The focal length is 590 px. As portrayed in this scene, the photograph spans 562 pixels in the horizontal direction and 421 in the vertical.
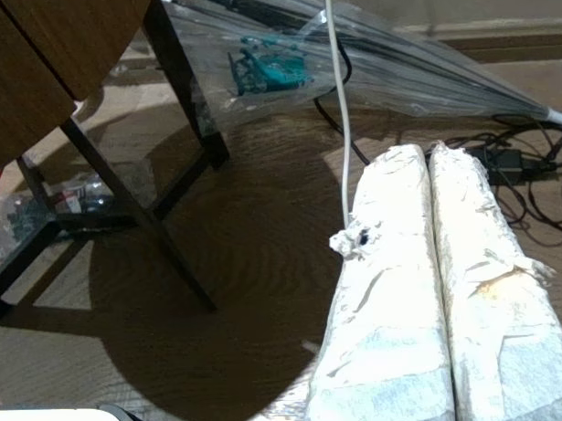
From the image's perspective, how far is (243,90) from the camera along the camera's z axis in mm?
790

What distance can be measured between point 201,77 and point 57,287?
0.356 metres

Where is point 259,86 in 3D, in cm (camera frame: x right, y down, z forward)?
(-2.4, -16.4, 78.7)

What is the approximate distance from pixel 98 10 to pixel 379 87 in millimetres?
513

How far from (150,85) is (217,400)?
533mm

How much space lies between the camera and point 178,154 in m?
0.926

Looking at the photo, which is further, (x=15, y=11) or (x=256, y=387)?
(x=256, y=387)

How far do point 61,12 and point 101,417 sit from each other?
318mm

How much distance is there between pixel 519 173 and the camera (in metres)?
0.773

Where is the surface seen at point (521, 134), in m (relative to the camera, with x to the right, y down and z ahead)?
(0.353, -0.111, 0.815)

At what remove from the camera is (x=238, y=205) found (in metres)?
0.892

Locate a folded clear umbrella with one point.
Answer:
(355, 62)

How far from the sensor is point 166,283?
841mm

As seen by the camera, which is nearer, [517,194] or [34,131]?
[34,131]

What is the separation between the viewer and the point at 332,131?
937 mm

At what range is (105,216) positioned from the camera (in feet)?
2.831

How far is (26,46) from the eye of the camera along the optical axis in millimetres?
348
